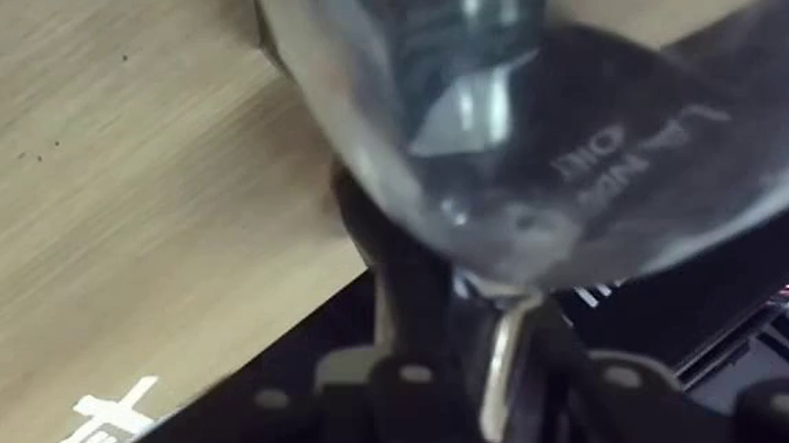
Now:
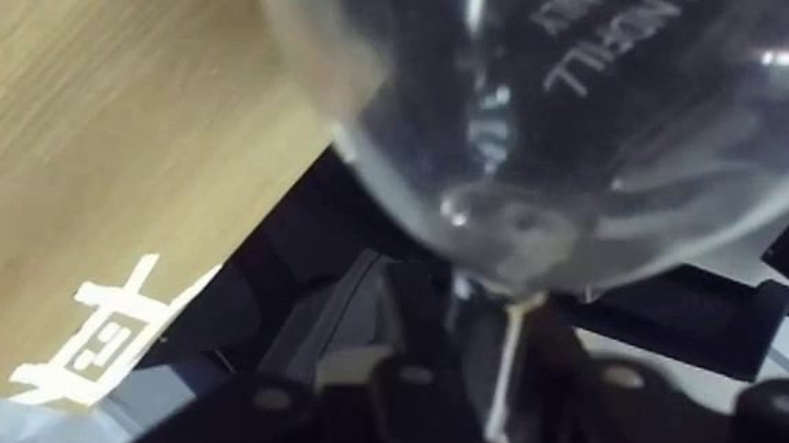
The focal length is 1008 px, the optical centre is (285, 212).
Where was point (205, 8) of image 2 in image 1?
[246, 183]
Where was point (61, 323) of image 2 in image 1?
[56, 428]
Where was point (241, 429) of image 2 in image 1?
on the gripper
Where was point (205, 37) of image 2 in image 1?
[240, 205]
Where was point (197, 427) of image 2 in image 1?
on the gripper
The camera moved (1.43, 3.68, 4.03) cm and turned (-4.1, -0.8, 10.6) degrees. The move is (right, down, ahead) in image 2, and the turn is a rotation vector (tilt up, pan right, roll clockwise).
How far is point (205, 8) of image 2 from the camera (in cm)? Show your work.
Match in image 1: (246, 183)
Lens distortion: small
Without the rotation = (246, 183) rotated by (4.1, 0.8, -10.6) degrees = (249, 117)
Parallax in y = 117 − 8 = 109 px
Pixels from centre = 117 − 212 = -95 px
Depth = (focal length × move down − pixels from centre × move ahead) / parallax = (1008 × 3.68 − (-95) × 4.03) / 109 = (3709.44 − (-382.85)) / 109 = 4092.29 / 109 = 37.5 cm
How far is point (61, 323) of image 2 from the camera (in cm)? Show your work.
Match in image 1: (56, 428)
Lens distortion: small
Without the rotation = (56, 428) rotated by (4.1, 0.8, -10.6) degrees = (110, 390)
Parallax in y = 390 − 323 = 67 px
Pixels from centre = 390 − 212 = 178 px
Depth = (focal length × move down − pixels from centre × move ahead) / parallax = (1008 × 3.68 − 178 × 4.03) / 67 = (3709.44 − 717.34) / 67 = 2992.1 / 67 = 44.7 cm
